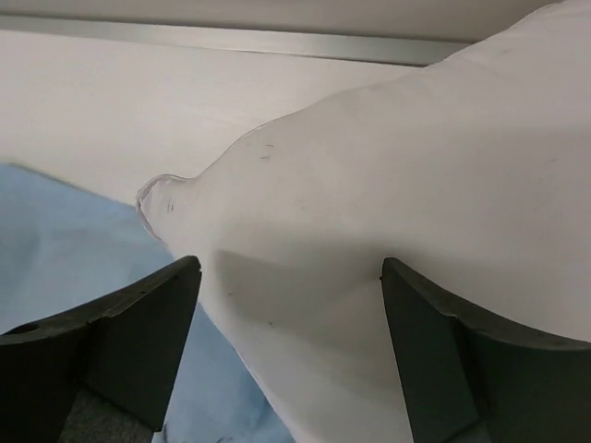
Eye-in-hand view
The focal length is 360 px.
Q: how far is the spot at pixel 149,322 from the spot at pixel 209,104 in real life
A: 0.240 m
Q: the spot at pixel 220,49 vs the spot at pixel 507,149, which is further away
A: the spot at pixel 220,49
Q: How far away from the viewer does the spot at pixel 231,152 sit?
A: 0.174 m
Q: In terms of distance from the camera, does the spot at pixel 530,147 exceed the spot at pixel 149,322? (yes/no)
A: yes
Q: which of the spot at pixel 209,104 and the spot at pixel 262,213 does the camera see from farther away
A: the spot at pixel 209,104
